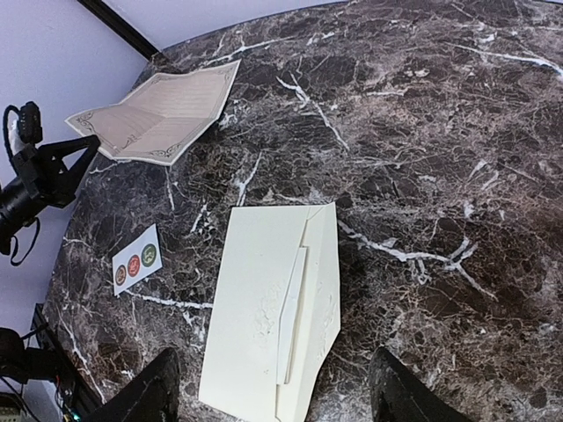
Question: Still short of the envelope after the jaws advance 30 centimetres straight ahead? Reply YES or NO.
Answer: NO

